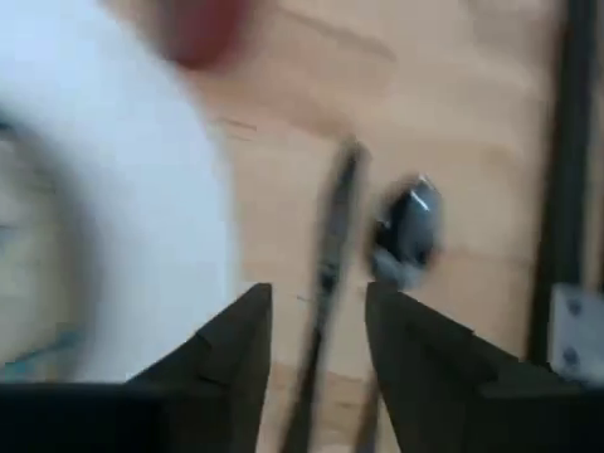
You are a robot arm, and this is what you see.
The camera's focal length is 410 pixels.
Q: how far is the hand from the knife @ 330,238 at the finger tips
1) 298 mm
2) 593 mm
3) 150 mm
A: 3
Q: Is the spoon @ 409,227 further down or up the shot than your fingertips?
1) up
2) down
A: 1
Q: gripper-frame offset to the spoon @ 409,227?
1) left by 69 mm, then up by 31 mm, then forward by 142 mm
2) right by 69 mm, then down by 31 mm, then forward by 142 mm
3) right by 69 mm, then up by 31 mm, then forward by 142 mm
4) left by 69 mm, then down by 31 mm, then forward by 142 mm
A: 2
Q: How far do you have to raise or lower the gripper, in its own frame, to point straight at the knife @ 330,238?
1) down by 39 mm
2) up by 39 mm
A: 1
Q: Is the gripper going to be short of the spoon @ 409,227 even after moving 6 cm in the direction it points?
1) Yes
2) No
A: 1
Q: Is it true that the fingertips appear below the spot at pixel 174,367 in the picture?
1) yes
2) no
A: 2
